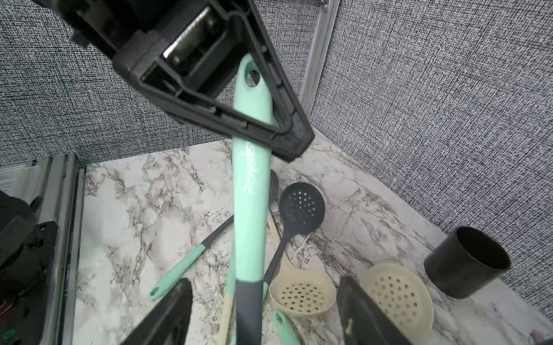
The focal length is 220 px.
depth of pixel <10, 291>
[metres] About 0.287 m.
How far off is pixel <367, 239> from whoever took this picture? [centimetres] About 49.4 cm.
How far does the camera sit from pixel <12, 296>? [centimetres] About 28.8 cm.
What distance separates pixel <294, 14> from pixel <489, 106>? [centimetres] About 53.2 cm.
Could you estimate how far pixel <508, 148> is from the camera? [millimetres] About 449 mm.
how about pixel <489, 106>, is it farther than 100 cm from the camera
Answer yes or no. No.
